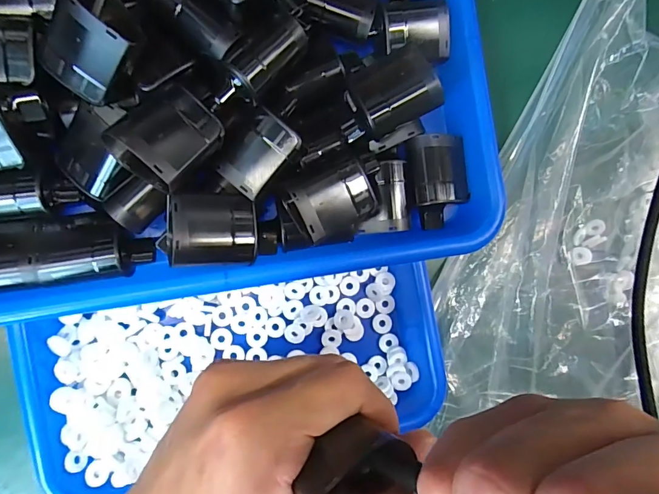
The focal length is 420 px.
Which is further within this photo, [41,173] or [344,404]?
[41,173]

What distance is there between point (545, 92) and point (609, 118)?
0.165 feet

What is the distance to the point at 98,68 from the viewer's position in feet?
0.646

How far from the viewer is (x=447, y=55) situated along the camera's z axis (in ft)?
0.843

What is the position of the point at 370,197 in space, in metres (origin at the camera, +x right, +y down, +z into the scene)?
(0.022, -0.026, 0.222)

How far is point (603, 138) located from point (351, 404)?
0.281m

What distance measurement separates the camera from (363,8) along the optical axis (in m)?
0.239

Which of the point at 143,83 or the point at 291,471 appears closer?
the point at 291,471

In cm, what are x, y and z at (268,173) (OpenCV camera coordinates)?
(-3.1, -3.8, 21.7)

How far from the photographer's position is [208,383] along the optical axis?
148 millimetres

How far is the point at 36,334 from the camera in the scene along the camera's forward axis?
0.247 metres

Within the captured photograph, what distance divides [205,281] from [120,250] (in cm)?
4.5

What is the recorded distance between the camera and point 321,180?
216 millimetres

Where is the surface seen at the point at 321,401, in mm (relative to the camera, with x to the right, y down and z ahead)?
(-3, 51, 139)

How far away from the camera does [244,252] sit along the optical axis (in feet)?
0.704

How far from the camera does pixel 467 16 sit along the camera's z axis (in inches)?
9.91

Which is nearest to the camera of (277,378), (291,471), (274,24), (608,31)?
(291,471)

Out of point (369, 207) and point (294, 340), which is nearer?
point (369, 207)

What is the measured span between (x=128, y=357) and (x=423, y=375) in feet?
0.616

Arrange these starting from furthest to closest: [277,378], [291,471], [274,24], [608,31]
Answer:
[608,31] → [274,24] → [277,378] → [291,471]

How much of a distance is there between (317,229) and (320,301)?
82 mm

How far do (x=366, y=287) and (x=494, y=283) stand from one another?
92 mm

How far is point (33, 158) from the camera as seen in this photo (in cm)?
20.9
